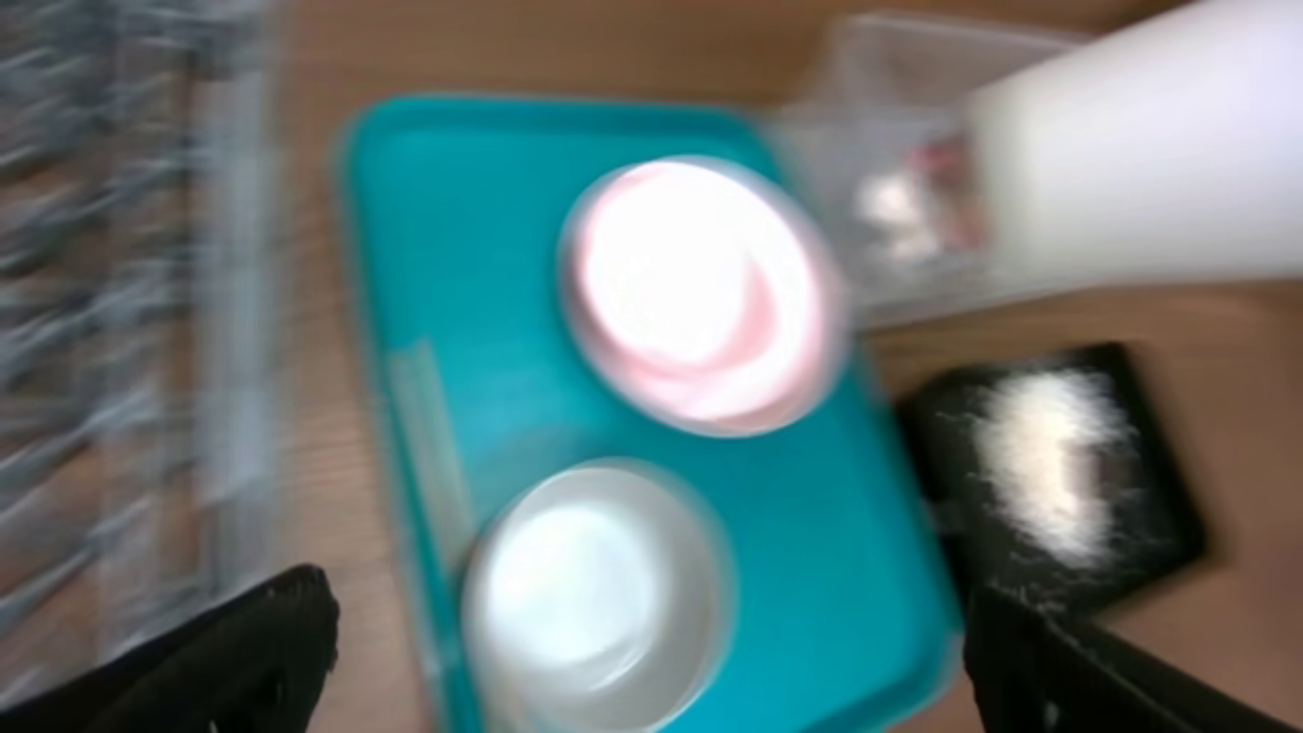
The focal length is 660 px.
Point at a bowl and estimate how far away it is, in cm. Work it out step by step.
Position in the image: (601, 581)
Endpoints: (463, 596), (731, 596)
Apparent size = 731 - 463 = 268 px
Real size: about 12.7 cm
Distance = focal length * real size / apparent size = 660 * 12.7 / 268 = 31.3 cm
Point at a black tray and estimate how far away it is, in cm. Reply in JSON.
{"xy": [1161, 489], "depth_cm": 55.0}
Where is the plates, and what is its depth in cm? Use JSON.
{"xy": [693, 288], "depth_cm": 42.7}
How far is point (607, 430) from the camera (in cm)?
37.8
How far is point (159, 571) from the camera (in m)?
0.272
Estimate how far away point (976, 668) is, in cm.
9.3
